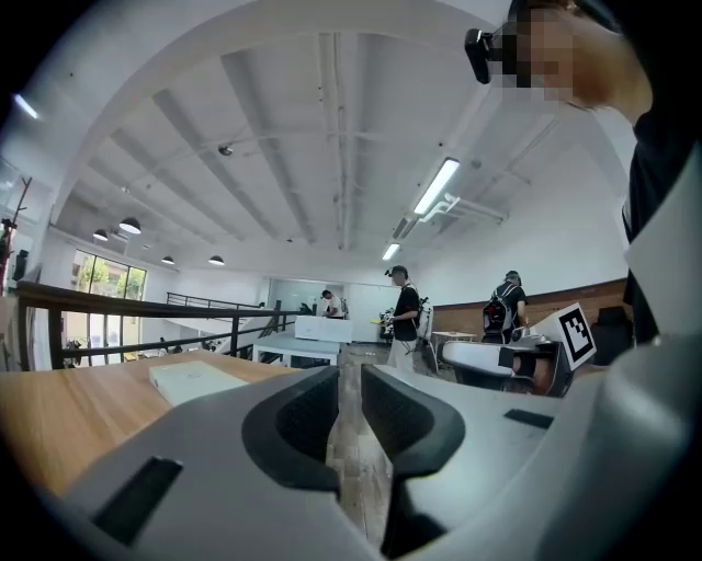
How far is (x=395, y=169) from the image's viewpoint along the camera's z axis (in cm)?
254.3

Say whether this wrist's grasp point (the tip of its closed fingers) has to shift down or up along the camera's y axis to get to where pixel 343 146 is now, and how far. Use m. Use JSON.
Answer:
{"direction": "up", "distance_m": 2.094}

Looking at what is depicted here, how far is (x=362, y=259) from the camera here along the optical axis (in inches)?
252.60

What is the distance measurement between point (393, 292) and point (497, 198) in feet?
14.400

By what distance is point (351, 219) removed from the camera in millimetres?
4220

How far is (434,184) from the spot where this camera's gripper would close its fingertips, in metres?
2.687

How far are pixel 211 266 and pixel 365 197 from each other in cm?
662.0

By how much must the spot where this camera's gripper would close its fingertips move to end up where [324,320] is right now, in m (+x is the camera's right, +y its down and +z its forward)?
(-0.309, 0.368, 1.743)

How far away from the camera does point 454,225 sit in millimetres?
3690

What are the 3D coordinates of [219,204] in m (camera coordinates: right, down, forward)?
(-3.812, -2.320, 3.853)

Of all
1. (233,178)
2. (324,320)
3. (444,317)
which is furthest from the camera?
(444,317)

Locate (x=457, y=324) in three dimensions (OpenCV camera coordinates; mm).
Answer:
(2670, 1032, 3668)

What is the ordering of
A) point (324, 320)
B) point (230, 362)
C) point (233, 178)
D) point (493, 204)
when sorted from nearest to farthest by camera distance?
1. point (230, 362)
2. point (324, 320)
3. point (493, 204)
4. point (233, 178)

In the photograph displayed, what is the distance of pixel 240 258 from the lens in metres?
5.918

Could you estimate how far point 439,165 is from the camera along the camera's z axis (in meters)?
2.124

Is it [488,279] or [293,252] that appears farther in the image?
[293,252]

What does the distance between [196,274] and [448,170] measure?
8697 millimetres

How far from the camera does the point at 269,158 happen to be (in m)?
2.395

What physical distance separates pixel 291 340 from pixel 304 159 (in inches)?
121.38

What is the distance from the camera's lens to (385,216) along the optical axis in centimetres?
403.5

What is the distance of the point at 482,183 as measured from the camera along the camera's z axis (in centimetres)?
223.5

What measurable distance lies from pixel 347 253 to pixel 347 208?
279.2 cm

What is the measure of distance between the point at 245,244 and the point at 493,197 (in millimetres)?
7859

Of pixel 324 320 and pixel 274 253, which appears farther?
pixel 274 253

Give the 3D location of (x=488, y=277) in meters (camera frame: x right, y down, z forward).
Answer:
(2.896, -0.122, 2.911)

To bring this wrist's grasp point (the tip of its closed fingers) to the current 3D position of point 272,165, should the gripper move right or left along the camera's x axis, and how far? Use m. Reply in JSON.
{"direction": "left", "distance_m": 1.475}

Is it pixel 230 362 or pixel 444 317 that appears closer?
pixel 230 362
